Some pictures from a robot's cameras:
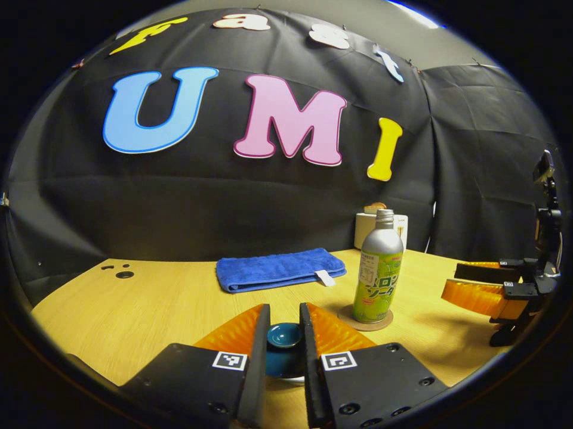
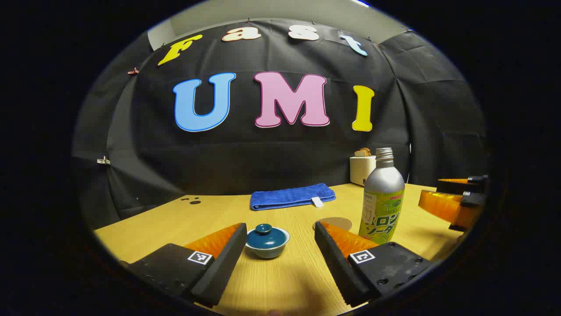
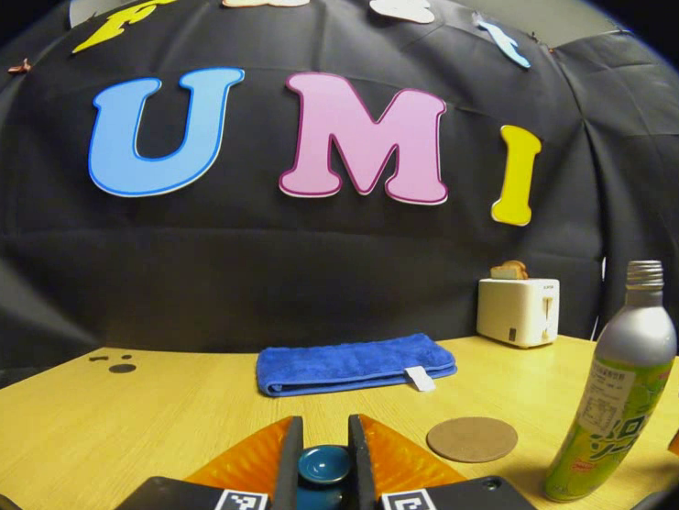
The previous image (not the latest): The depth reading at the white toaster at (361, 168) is 61.9 centimetres.
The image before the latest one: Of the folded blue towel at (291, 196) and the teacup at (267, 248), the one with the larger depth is the folded blue towel.
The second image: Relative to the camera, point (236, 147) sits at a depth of 61.9 centimetres.
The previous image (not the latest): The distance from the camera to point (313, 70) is 58.1 centimetres.
